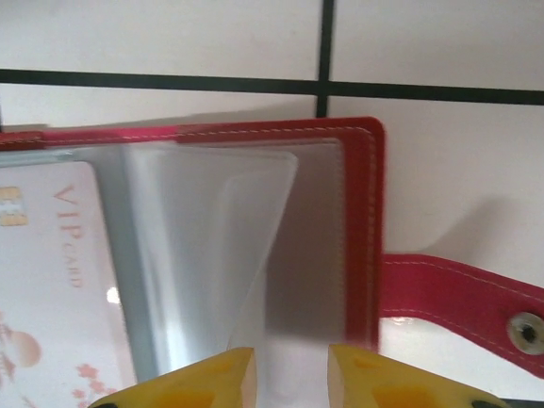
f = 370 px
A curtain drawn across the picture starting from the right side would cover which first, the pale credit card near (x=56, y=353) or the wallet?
the wallet
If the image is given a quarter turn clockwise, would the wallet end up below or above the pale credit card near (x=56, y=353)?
below
